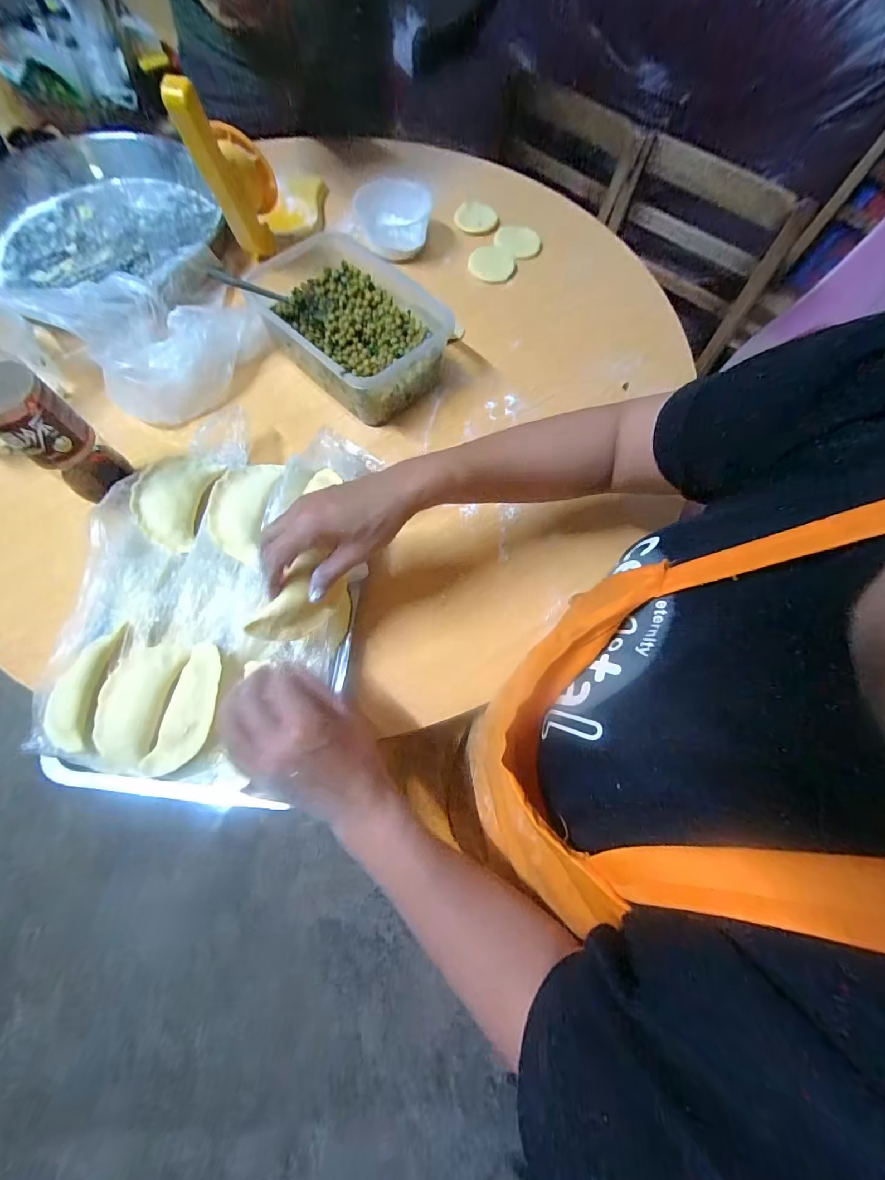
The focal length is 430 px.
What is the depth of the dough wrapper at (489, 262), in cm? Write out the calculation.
Opposite edges: (467, 264), (516, 264)
Physical span ≈ 7.4 cm
Span in pixels = 516 - 467 = 49 px
Depth = focal length · physical span / span in pixels = 430 · 7.4 / 49 = 64.9 cm
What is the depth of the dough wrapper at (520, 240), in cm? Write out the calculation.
Opposite edges: (493, 242), (541, 242)
Physical span ≈ 7.6 cm
Span in pixels = 541 - 493 = 48 px
Depth = focal length · physical span / span in pixels = 430 · 7.6 / 48 = 68.1 cm
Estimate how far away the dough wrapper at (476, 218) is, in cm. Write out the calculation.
Opposite edges: (453, 218), (499, 218)
Physical span ≈ 7.4 cm
Span in pixels = 499 - 453 = 46 px
Depth = focal length · physical span / span in pixels = 430 · 7.4 / 46 = 69.2 cm
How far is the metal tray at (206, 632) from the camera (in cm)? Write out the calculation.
Opposite edges: (236, 415), (171, 796)
Physical span ≈ 38.1 cm
Span in pixels = √((236 - 171)² + (796 - 415)²) = 387 px
Depth = focal length · physical span / span in pixels = 430 · 38.1 / 387 = 42.3 cm
